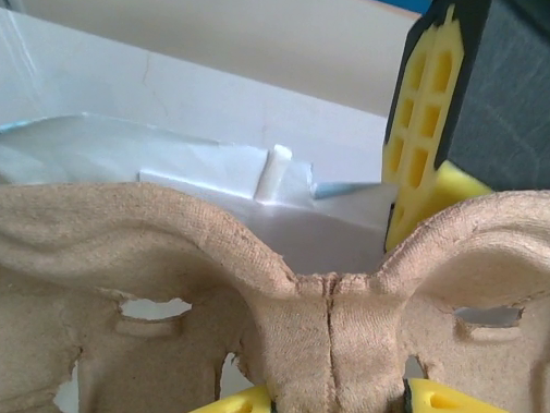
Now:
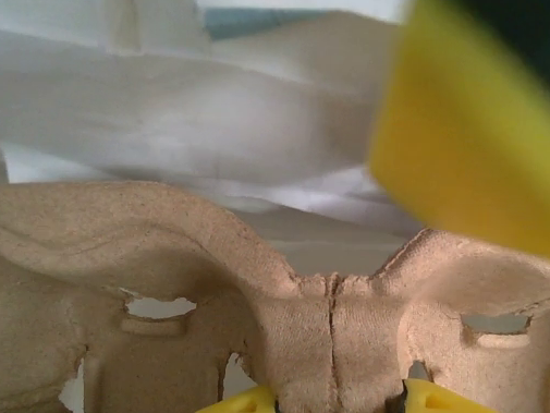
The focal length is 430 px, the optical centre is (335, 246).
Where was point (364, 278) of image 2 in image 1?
moved
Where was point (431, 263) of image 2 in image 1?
moved
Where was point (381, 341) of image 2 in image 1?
moved
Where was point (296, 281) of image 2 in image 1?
moved
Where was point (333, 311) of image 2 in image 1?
moved
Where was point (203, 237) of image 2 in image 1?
moved
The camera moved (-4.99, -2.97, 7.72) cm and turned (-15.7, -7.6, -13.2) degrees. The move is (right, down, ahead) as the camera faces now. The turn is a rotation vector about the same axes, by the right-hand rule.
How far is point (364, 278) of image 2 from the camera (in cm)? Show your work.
Same point in image 1: it moved, so can't triangulate
Estimated depth ≈ 8.2 cm
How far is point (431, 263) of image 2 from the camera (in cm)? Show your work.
Same point in image 1: it moved, so can't triangulate
Estimated depth ≈ 8.2 cm
